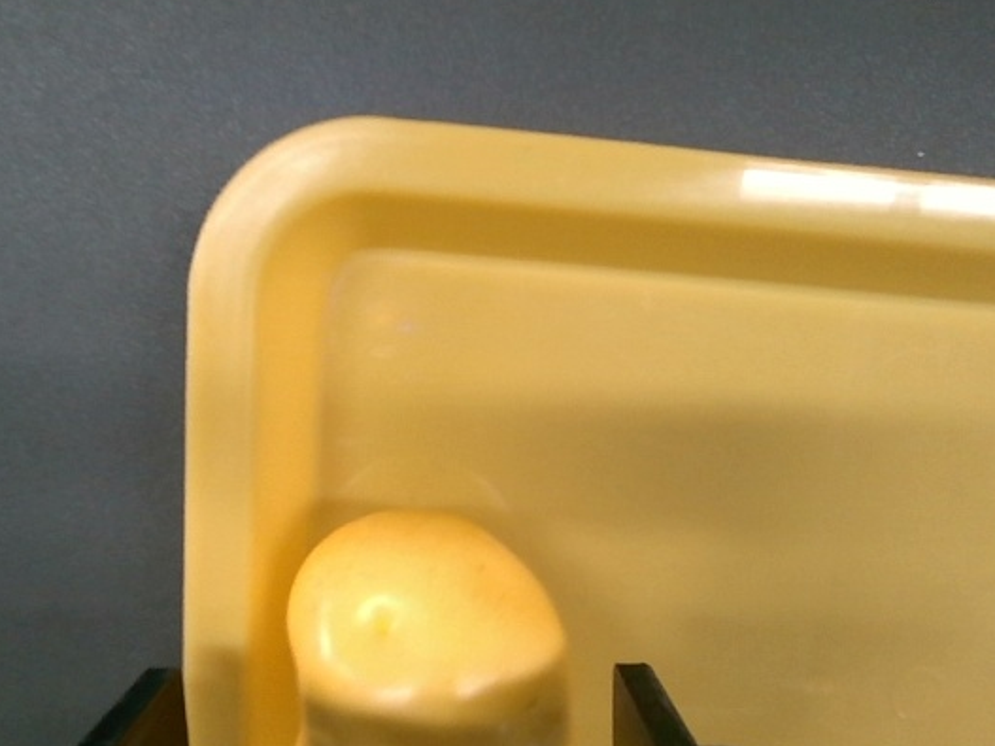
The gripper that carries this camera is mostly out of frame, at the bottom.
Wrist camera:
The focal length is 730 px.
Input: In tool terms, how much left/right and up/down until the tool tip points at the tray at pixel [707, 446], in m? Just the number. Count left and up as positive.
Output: [-0.078, +0.057]
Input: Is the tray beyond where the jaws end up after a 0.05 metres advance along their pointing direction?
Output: Nope.
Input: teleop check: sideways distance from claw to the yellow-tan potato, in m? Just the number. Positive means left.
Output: -0.006
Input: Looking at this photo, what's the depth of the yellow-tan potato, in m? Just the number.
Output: 0.147
